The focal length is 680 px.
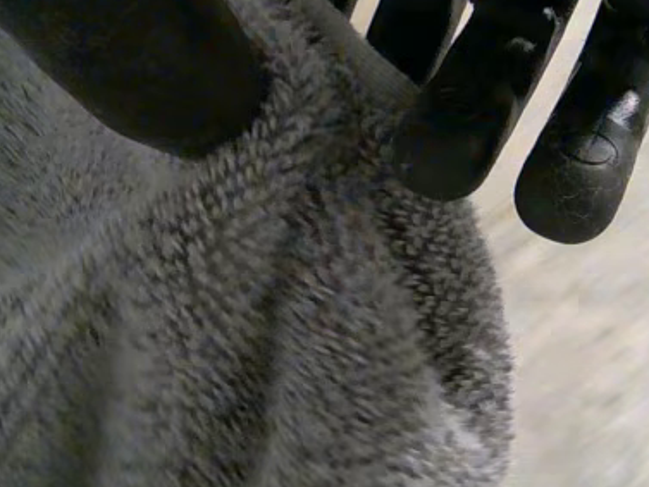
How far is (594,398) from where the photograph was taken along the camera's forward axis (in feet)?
1.852

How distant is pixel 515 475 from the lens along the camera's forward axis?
548mm

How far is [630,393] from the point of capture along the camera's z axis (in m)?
0.561

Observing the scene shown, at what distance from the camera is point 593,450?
54.7 centimetres

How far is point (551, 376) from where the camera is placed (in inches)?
22.81

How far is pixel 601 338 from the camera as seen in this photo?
58.6 cm

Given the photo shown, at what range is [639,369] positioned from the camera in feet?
1.864

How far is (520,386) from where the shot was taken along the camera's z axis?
0.580 metres
